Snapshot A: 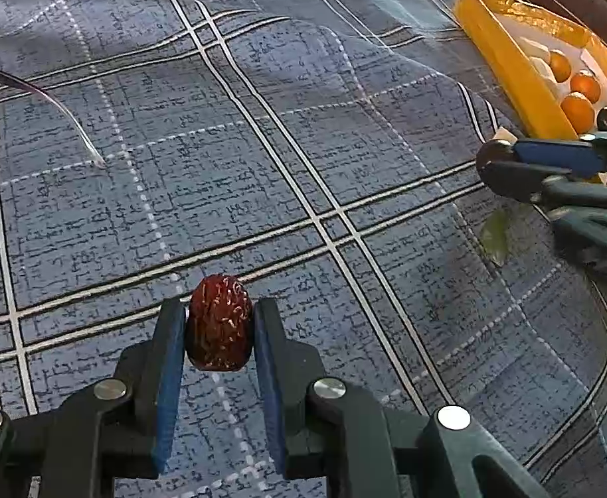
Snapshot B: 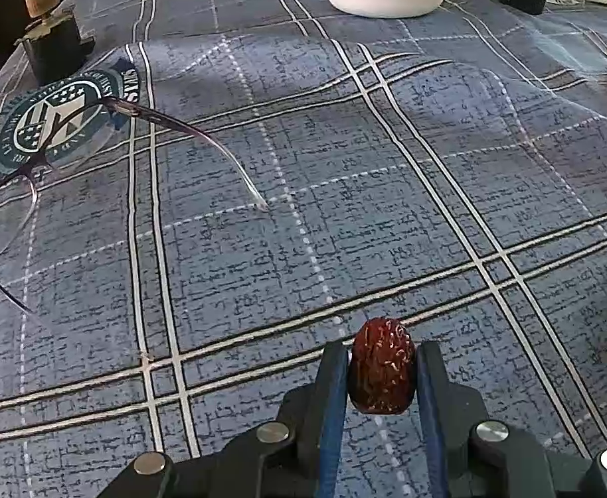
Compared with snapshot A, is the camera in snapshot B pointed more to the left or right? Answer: left
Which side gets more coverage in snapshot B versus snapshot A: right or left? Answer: left
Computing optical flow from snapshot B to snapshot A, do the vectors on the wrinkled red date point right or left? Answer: left
